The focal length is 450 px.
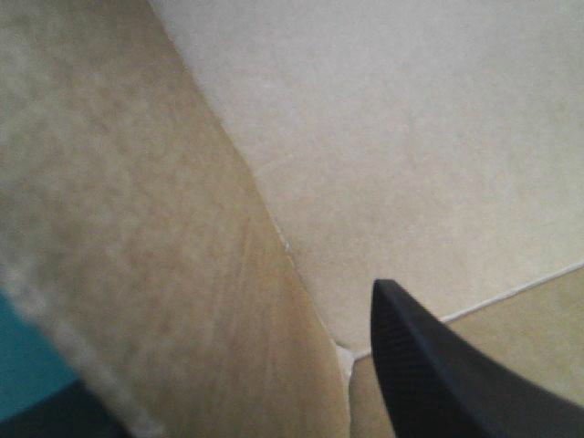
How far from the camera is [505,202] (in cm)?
18.3

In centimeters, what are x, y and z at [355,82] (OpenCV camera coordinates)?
(2.5, -4.3, 17.0)

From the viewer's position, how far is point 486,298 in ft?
0.633

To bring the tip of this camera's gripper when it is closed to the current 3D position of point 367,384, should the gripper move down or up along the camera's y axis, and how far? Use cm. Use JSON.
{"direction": "down", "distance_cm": 4.8}

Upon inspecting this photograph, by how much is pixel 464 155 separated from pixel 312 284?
80 mm

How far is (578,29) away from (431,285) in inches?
4.40

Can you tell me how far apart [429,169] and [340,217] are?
4.0 cm

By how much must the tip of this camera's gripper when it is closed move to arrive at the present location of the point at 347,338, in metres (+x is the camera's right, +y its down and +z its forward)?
(0.024, 0.030, 0.075)

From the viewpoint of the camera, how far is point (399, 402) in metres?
0.097

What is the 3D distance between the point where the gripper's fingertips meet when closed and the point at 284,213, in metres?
0.065

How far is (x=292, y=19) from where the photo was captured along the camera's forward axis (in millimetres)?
164

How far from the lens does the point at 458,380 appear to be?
7.3 centimetres

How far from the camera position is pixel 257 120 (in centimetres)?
17.2

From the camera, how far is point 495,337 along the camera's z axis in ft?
0.610

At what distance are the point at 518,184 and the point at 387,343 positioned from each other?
0.111 meters

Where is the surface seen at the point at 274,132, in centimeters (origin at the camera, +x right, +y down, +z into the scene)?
(-0.5, -2.4, 17.3)

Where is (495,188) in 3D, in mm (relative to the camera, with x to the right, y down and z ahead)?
(83, -3, 181)

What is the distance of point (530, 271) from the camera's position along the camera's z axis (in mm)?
191

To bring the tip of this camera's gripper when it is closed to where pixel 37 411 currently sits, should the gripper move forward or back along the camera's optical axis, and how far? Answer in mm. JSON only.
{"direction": "back", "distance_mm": 55}

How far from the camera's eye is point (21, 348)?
19.0 cm

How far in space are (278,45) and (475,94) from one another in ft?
0.252

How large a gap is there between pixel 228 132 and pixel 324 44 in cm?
4.8
